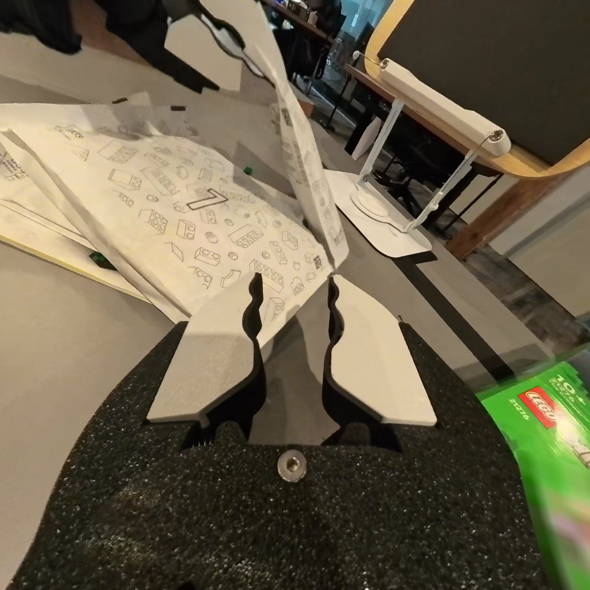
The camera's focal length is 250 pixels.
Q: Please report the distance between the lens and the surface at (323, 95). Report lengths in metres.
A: The image puts the surface at (323, 95) at a depth of 4.670 m.
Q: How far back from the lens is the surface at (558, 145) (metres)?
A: The surface at (558, 145) is at a depth of 0.248 m.
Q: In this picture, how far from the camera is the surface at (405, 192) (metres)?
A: The camera sees the surface at (405, 192) at a depth of 2.387 m.
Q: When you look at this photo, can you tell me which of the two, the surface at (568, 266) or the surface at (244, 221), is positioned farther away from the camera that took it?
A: Of the surface at (568, 266) and the surface at (244, 221), the one farther from the camera is the surface at (568, 266).
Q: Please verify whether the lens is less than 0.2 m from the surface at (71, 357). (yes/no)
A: yes
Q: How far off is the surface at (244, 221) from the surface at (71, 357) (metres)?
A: The direct distance between the surface at (71, 357) and the surface at (244, 221) works out to 0.141 m.
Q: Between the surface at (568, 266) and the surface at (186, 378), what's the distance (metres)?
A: Measured in 3D, the distance from the surface at (568, 266) to the surface at (186, 378) is 3.910 m.
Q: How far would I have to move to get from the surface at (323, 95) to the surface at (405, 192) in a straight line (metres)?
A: The surface at (323, 95) and the surface at (405, 192) sit about 3.631 m from each other.
